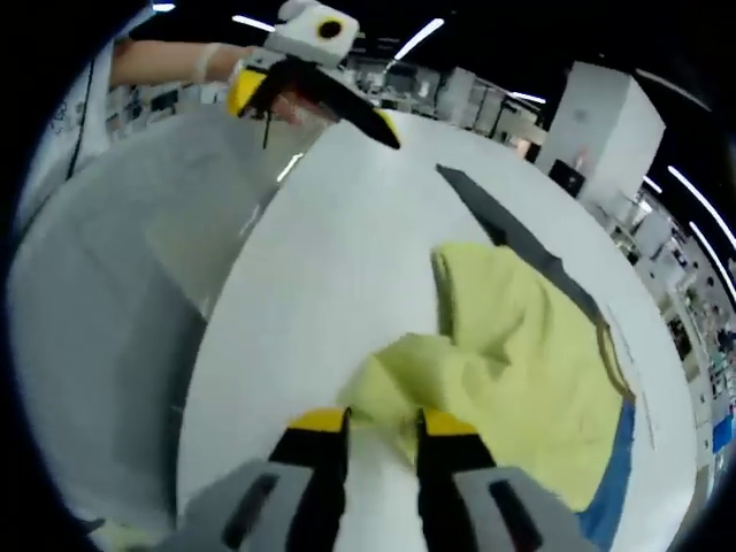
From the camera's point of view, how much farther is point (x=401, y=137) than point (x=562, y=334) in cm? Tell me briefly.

Along the optical axis, point (x=401, y=137) is offset behind point (x=562, y=334) by 43.5 cm.

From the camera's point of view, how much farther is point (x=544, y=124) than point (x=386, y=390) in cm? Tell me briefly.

Along the optical axis, point (x=544, y=124) is offset behind point (x=386, y=390) by 188.7 cm.

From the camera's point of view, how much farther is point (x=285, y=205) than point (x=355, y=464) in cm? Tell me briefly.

Along the optical axis, point (x=285, y=205) is offset behind point (x=355, y=464) by 15.7 cm.

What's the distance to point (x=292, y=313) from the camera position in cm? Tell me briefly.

Point (x=292, y=313) appears at a camera distance of 18.3 cm.

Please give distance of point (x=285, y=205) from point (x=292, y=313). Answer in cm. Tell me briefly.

Point (x=292, y=313) lies at a distance from point (x=285, y=205) of about 17.0 cm.

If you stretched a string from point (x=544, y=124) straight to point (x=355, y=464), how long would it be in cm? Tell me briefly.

The straight-line distance between point (x=544, y=124) and point (x=355, y=464) is 376.2 cm.

